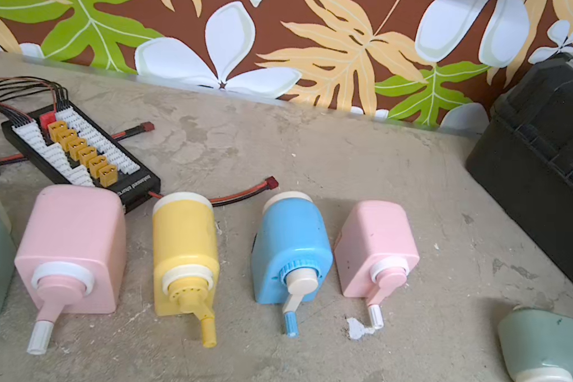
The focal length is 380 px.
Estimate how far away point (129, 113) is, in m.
0.446
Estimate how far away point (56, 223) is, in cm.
25.2
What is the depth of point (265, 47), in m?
0.529
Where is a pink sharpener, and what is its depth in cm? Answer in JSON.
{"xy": [377, 256], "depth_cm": 33.0}
